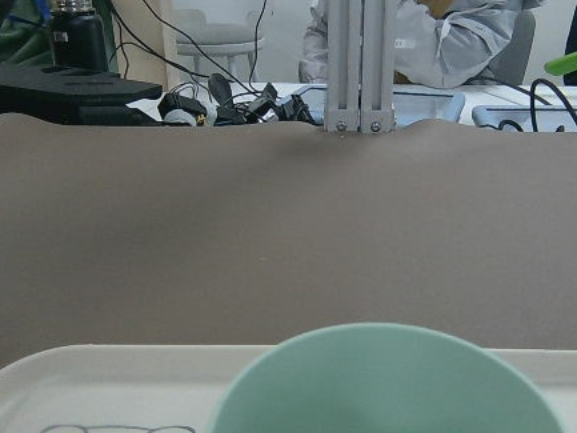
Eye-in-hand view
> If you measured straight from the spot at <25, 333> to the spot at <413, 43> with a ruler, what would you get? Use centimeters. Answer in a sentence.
The real-world distance between the spot at <25, 333> and the spot at <413, 43> is approximately 105.0 centimeters.
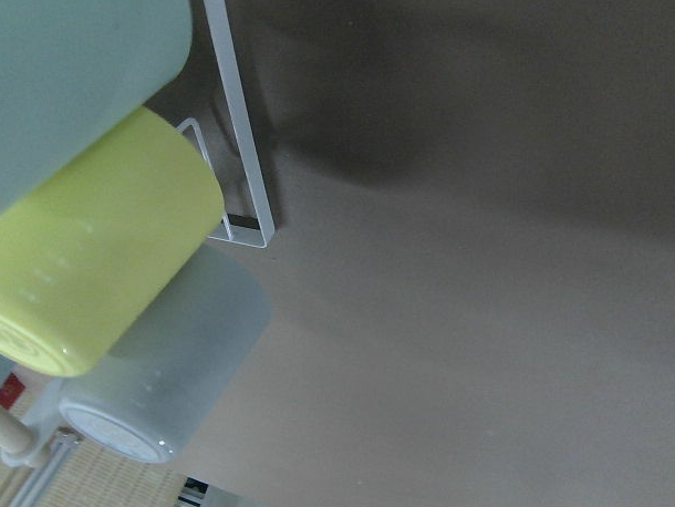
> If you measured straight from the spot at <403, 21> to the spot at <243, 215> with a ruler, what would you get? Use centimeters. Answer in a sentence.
The real-world distance between the spot at <403, 21> and the spot at <243, 215> is approximately 16.8 centimeters.
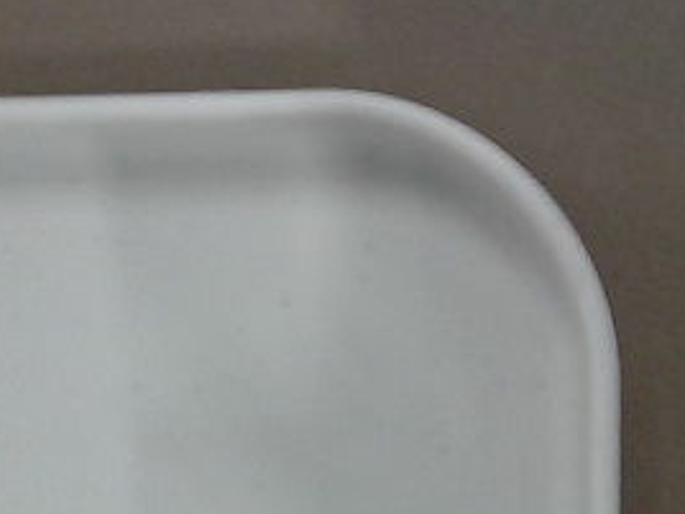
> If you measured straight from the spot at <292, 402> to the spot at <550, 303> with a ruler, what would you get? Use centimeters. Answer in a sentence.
The real-world distance between the spot at <292, 402> and the spot at <550, 303> is approximately 3.7 centimeters.
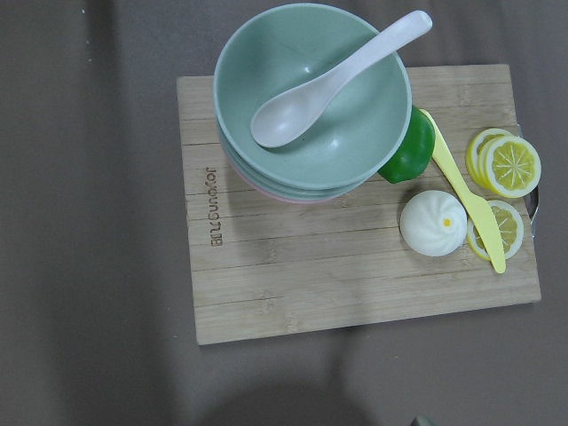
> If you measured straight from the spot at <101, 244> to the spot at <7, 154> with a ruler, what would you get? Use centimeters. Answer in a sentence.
The real-world distance between the spot at <101, 244> and the spot at <7, 154> is approximately 11.3 centimeters.
